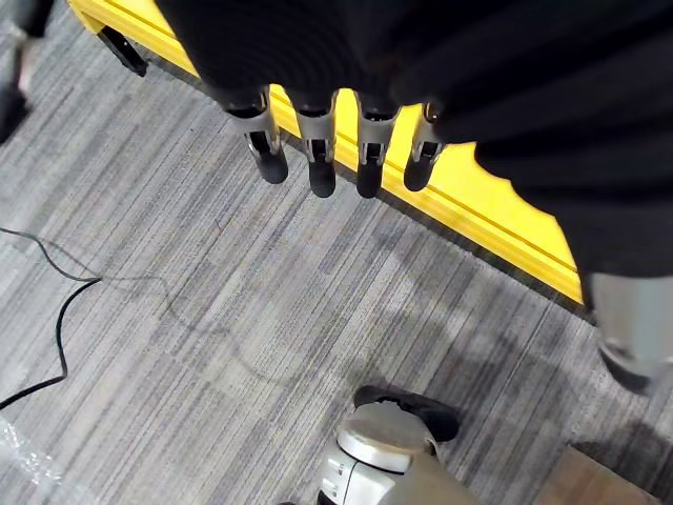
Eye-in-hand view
- Estimate the distance between the camera and the surface at (480, 248).
- about 24.3 inches
- Which of these two is further from the camera: the surface at (538, 383), the surface at (563, 172)?
- the surface at (538, 383)
- Which is further off, the surface at (225, 185) or the surface at (271, 51)?
- the surface at (225, 185)
- Am I right that the surface at (448, 107) is closer to the camera than the surface at (487, 297), or not? (Y/N)
- Y
